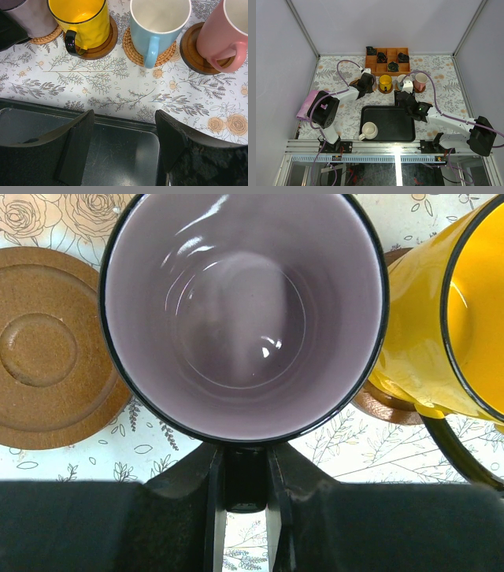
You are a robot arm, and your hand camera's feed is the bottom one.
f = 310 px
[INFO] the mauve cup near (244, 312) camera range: 13 cm
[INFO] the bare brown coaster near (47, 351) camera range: 17 cm
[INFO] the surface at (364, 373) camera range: 10 cm
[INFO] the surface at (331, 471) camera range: 20 cm
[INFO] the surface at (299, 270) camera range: 12 cm
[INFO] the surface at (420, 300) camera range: 11 cm
